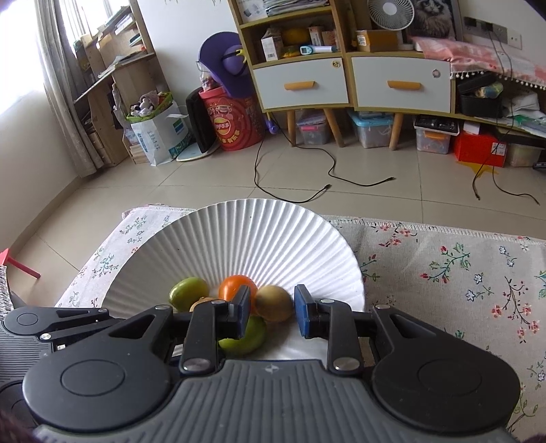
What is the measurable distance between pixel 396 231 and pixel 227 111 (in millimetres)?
1097

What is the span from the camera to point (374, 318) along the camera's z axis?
8.5 cm

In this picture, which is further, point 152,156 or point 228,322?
point 152,156

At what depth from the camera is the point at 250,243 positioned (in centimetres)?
21.8

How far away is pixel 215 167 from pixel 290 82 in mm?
529

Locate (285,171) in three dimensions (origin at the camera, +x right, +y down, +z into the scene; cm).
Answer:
(5.6, -23.2, 97.0)

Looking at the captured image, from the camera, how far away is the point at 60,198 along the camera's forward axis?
1.586 m

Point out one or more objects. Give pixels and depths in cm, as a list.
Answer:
- plate [259, 231]: 21.7 cm
- floral tablecloth [461, 273]: 16.0 cm

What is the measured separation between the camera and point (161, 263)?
219mm

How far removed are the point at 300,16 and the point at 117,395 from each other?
1.048 m

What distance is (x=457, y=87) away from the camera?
0.576 meters

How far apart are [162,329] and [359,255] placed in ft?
0.546

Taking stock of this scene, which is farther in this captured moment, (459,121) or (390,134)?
(390,134)

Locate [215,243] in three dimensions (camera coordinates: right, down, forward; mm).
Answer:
(-50, 11, 227)

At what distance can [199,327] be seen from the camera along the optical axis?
77mm

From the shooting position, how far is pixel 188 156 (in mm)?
1311

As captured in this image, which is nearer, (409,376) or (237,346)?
(409,376)

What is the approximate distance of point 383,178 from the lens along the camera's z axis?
797 millimetres
